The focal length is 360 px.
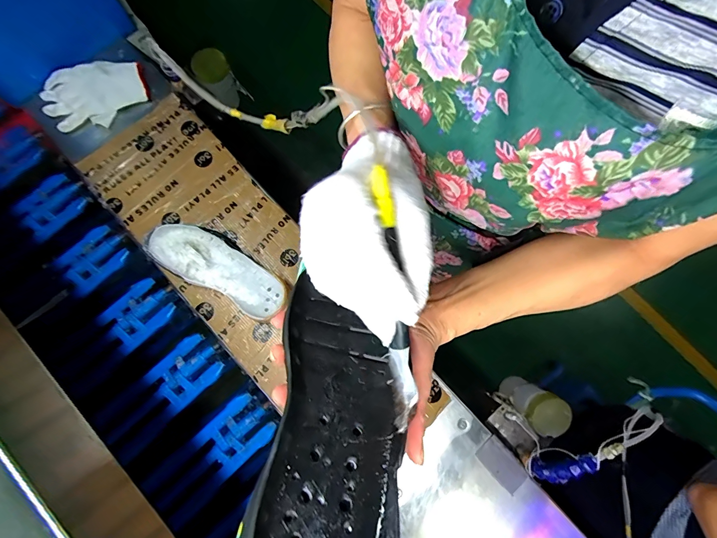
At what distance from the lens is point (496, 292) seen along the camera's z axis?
0.321 meters

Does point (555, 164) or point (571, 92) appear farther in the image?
point (555, 164)

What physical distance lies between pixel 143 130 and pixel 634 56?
0.795 meters

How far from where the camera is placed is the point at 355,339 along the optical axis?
28.8 cm

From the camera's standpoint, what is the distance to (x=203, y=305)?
633mm

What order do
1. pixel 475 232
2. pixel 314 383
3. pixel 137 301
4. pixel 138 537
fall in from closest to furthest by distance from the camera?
pixel 314 383, pixel 475 232, pixel 138 537, pixel 137 301

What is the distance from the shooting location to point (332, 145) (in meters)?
1.275

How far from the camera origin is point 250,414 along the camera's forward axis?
0.623m

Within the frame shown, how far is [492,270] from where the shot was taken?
0.338m

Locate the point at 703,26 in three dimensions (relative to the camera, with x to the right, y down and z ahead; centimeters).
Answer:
(14.7, -10.4, 15.2)

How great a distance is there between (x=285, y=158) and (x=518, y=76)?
1051mm

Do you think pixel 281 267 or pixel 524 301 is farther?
pixel 281 267

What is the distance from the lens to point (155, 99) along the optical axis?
2.376 ft

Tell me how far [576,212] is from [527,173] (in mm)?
41

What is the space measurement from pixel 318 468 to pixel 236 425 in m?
0.470

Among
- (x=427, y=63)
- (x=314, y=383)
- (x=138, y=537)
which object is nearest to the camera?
(x=427, y=63)

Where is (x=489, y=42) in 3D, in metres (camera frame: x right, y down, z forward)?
(0.067, -0.116, 0.182)

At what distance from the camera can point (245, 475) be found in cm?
64.6

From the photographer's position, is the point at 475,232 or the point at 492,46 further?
the point at 475,232

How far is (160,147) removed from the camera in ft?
2.271

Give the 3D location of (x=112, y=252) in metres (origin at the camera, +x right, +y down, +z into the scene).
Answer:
(-0.473, -0.032, 0.684)

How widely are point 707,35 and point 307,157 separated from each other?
1.153 metres

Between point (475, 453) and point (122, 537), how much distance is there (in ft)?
1.915
